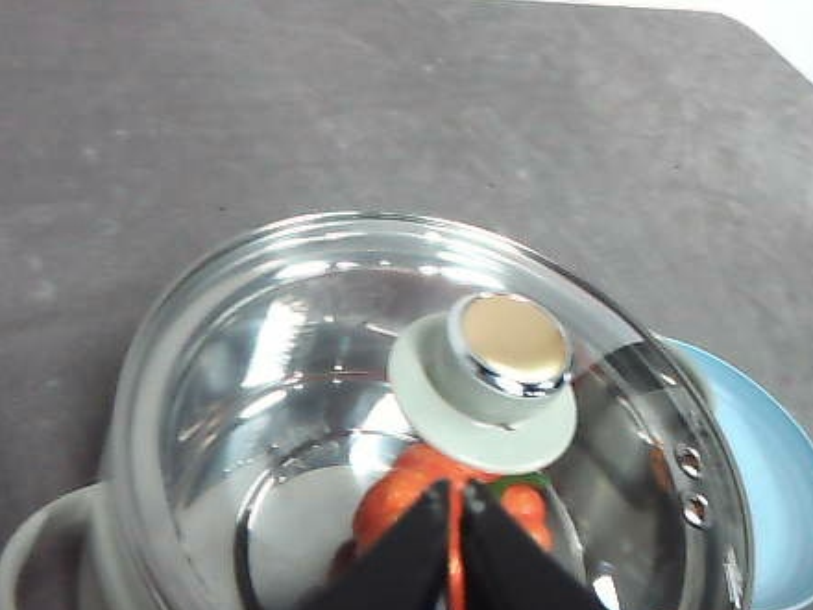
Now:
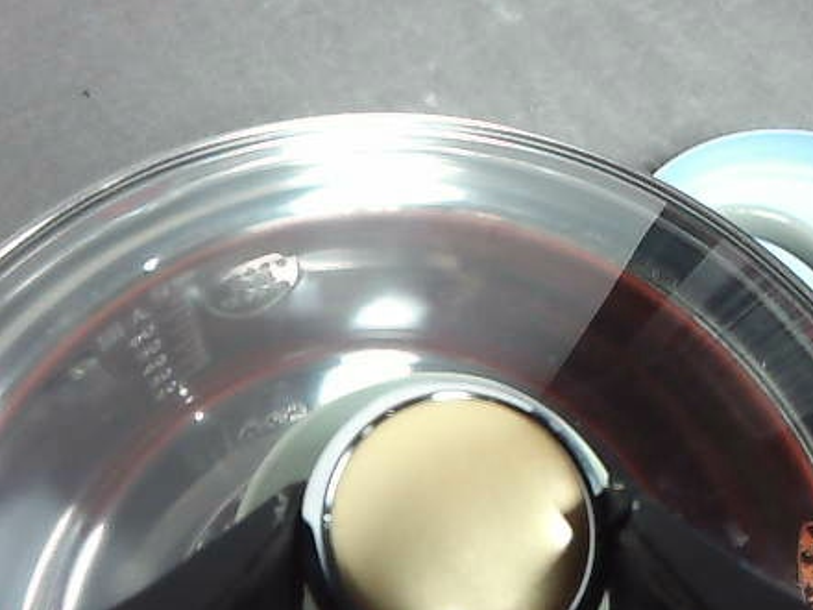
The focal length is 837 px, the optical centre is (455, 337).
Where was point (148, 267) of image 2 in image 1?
[326, 264]
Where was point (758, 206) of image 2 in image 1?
hidden
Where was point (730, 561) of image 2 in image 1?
on the gripper
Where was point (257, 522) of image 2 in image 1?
on the gripper
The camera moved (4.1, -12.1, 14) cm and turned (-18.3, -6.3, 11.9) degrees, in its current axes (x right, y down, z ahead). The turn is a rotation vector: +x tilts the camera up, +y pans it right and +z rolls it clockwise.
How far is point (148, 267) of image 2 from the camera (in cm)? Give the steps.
In image 1: (326, 264)
Lens distortion: small
With the camera's turn undone = (326, 264) rotated by (18.3, 6.3, -11.9) degrees = (371, 3)
Parallax in y = 3 - 267 = -264 px
Pixels from centre = 3 - 337 = -334 px
Depth = (focal length · move down - pixels from centre · move ahead) / parallax = (837 · (-12.1) - (-334) · 14) / (-264) = (-10127.7 - (-4676)) / (-264) = -5451.7 / (-264) = 20.7 cm
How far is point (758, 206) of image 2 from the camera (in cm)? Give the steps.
In image 1: hidden, so can't triangulate
Depth ≈ 40.9 cm
